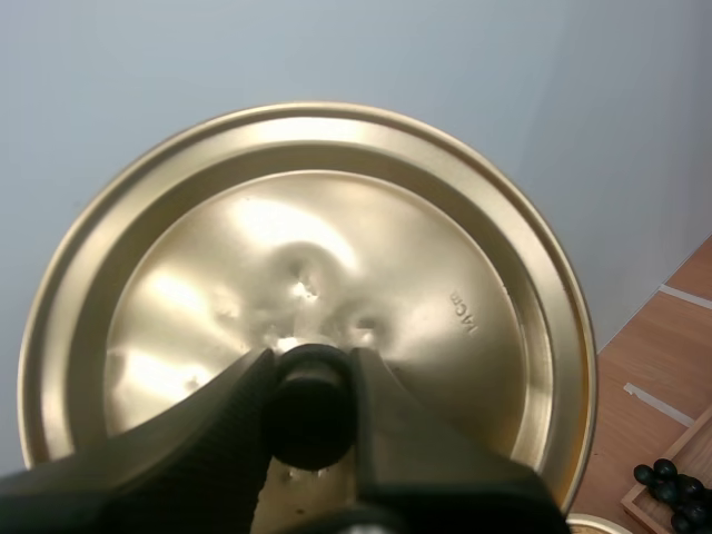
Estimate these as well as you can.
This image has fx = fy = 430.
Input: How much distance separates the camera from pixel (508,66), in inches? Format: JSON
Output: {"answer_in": 15.8}
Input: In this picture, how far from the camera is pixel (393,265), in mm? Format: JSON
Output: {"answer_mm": 151}
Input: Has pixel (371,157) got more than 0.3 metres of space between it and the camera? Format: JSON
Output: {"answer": false}
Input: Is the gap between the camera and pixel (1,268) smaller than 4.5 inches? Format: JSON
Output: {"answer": false}
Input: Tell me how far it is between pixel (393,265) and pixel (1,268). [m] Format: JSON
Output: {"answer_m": 0.264}
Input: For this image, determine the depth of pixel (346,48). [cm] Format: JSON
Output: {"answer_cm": 32.4}
